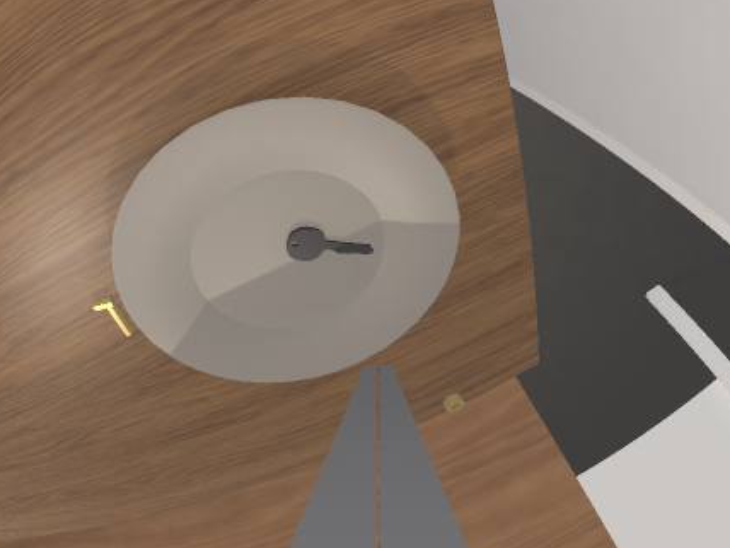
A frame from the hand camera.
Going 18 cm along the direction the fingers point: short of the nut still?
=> yes
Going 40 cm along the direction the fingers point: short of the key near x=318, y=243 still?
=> no
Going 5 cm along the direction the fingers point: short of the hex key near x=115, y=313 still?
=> yes
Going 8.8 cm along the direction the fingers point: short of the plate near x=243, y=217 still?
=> yes
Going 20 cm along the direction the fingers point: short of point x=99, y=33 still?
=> no
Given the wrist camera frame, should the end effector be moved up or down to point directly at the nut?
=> down
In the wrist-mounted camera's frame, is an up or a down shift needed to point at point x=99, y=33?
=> up
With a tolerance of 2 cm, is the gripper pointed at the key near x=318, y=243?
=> no
